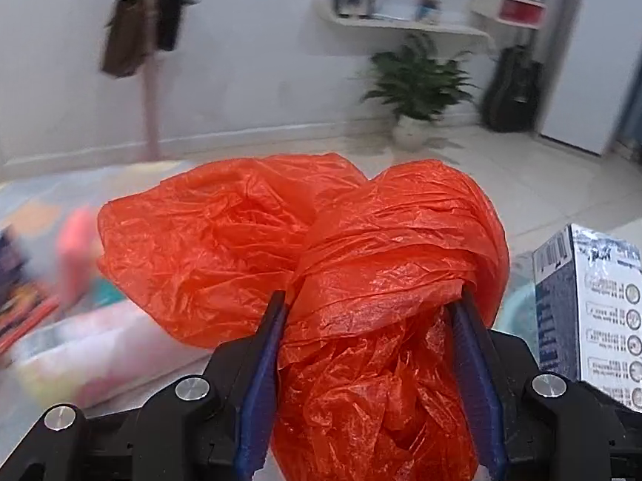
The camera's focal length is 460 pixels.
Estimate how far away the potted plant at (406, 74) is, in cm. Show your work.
Physical size ≈ 38.9 cm
Edges: (384, 51), (443, 112)
Apparent size = √((443 − 384)² + (112 − 51)²) = 85 px
Depth = focal length × physical size ÷ apparent size = 460 × 38.9 ÷ 85 = 210.5 cm
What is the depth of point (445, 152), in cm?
226.0
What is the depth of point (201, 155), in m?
1.817
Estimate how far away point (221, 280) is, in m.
0.132
